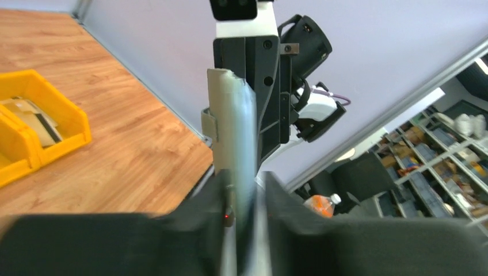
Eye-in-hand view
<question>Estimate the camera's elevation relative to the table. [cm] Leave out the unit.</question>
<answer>51.1</answer>
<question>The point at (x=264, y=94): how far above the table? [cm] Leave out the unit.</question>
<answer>45.3</answer>
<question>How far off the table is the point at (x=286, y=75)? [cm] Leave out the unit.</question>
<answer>46.8</answer>
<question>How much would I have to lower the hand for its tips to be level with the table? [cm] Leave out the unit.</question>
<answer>43.3</answer>
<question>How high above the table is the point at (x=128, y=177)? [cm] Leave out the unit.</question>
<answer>0.0</answer>
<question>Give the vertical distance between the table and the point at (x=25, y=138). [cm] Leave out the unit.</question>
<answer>7.7</answer>
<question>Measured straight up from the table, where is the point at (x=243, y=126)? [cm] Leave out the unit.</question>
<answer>45.8</answer>
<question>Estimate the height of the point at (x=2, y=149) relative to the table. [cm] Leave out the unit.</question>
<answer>1.7</answer>
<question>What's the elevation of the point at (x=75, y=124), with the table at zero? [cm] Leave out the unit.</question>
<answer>4.6</answer>
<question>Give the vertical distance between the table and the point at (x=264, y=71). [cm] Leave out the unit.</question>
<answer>46.3</answer>
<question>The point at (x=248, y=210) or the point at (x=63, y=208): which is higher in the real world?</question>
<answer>point at (x=248, y=210)</answer>
